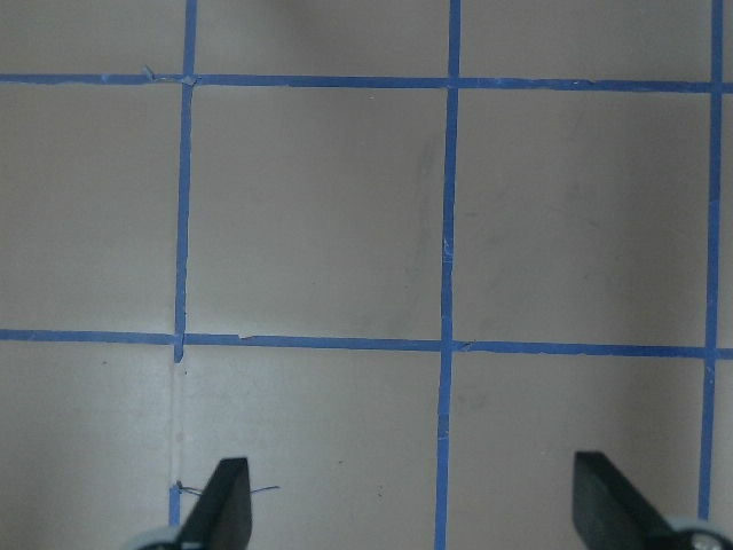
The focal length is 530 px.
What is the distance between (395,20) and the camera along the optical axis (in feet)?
1.573

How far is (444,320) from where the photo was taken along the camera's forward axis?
1.588 ft

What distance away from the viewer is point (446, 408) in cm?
48.6

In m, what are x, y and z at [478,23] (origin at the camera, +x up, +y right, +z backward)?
(0.228, 0.099, -0.478)

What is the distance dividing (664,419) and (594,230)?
0.601 ft

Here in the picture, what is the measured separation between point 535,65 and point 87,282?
1.490ft

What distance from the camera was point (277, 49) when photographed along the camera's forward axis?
48.3 cm

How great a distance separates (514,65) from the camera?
478mm

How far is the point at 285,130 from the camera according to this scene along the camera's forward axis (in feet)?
1.588

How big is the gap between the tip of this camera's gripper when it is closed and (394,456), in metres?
0.344

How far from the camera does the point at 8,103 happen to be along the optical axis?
491mm

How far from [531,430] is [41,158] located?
51.6 cm

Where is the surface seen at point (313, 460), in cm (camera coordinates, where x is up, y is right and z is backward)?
(-16.9, -5.0, -48.9)

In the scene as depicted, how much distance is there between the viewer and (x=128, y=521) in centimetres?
49.4

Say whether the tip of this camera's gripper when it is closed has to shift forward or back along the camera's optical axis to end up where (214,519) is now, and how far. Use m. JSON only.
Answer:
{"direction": "back", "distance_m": 0.046}

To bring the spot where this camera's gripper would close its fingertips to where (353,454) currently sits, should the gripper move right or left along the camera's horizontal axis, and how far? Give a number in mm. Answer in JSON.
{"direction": "left", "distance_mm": 25}

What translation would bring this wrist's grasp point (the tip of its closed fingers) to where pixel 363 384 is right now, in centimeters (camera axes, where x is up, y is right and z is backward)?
(-4.1, -1.6, -32.7)

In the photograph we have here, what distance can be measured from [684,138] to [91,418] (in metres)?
0.599

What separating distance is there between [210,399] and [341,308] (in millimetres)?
148

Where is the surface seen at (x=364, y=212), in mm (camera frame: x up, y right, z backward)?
(58, -3, -484)

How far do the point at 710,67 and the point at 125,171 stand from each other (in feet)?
1.764

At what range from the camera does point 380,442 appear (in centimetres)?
48.8
